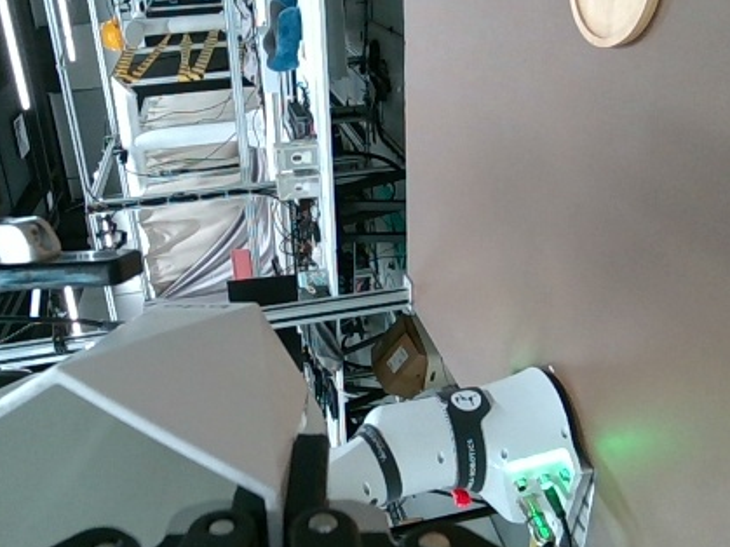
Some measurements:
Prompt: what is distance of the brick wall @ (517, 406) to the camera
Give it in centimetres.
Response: No brick wall in this image

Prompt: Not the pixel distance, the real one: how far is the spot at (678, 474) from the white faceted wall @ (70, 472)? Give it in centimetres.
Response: 64.3

